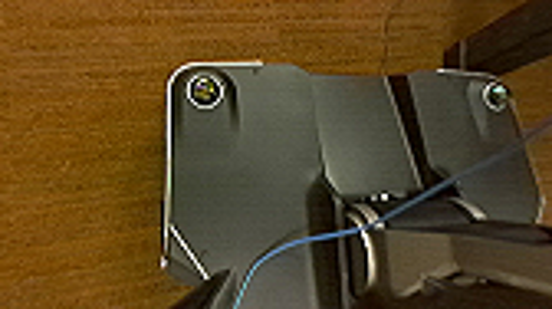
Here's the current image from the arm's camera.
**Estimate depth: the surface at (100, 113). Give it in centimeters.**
67.2

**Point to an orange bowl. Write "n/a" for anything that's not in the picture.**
n/a

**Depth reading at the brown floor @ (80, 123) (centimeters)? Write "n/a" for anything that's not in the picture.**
66.1

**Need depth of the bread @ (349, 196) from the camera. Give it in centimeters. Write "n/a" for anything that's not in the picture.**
n/a

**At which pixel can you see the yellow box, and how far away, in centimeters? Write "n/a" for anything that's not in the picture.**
n/a

